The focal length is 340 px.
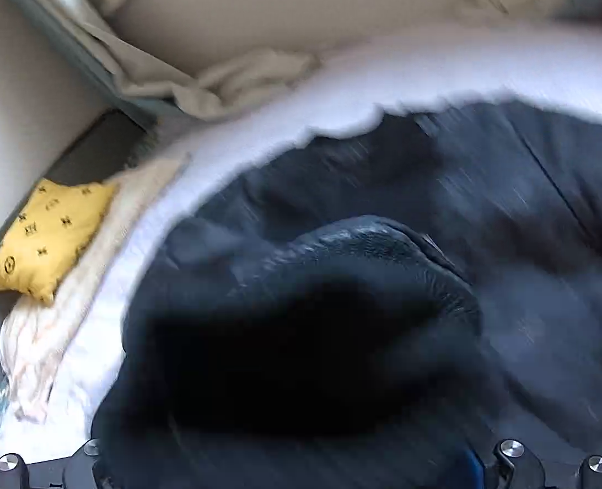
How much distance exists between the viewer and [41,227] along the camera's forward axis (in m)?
0.645

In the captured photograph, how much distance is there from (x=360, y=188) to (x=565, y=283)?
20.6cm

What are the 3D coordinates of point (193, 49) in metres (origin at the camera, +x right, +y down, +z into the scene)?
(-0.309, -0.586, 0.851)

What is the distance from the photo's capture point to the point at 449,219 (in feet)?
0.759

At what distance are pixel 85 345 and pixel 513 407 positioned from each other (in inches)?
22.35

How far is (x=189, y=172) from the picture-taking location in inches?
26.42

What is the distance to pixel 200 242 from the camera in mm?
363

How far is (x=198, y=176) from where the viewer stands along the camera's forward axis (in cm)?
61.9

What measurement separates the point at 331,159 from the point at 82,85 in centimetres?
107.7

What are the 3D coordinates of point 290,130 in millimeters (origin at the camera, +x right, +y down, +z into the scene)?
(-17, -184, 526)

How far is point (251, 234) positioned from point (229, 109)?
50.9 cm

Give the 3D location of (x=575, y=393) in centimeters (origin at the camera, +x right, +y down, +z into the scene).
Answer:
(13.5, 6.7, 11.3)

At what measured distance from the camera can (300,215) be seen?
1.081 ft

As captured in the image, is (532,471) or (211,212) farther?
(211,212)

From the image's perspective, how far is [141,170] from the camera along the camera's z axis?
77.0cm

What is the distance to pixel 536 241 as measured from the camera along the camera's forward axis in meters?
0.175

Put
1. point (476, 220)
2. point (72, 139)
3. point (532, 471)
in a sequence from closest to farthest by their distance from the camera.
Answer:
point (532, 471) → point (476, 220) → point (72, 139)

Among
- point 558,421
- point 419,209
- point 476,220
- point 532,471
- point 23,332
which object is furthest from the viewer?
point 23,332

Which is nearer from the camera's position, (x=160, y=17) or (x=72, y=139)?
(x=160, y=17)

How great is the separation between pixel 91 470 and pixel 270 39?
0.960 meters

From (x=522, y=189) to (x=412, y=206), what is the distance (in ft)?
0.307

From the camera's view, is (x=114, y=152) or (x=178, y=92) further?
(x=114, y=152)

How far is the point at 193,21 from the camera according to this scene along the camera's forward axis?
2.554 feet
